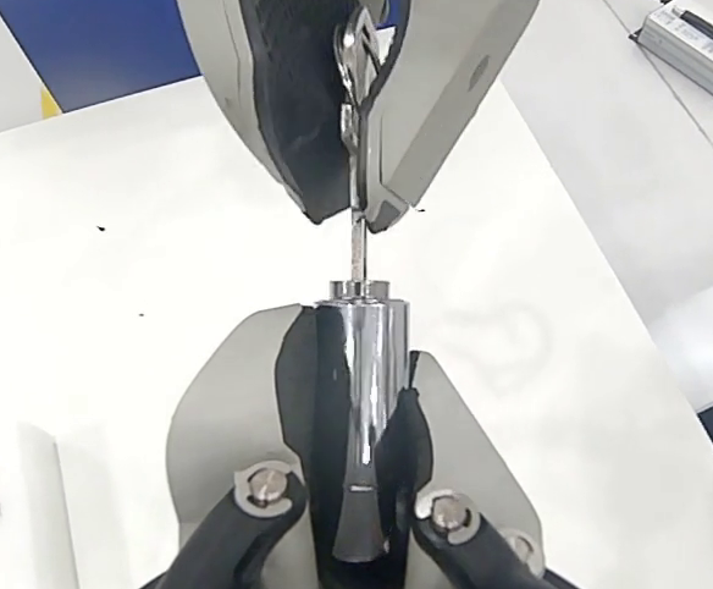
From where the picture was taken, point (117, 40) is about 23.0 in away.
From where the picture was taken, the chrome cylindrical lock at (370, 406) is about 4.2 in away.
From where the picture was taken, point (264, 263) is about 17.8 in away.
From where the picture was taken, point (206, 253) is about 18.2 in away.
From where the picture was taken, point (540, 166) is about 19.0 in away.
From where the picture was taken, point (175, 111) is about 21.2 in away.
